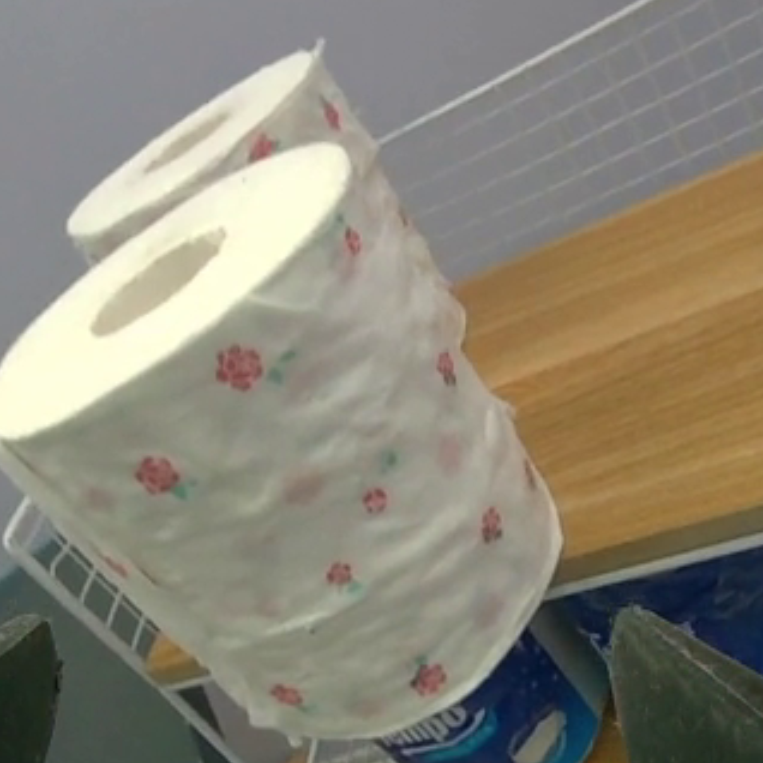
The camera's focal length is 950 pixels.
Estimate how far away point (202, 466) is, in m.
0.193
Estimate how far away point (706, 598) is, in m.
0.307
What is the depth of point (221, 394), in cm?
18.6
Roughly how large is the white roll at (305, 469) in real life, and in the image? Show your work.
Real size ≈ 15.3 cm
Endpoints: (122, 247), (479, 680)
Apparent size = √((479 - 122)² + (680 - 247)²) = 561 px
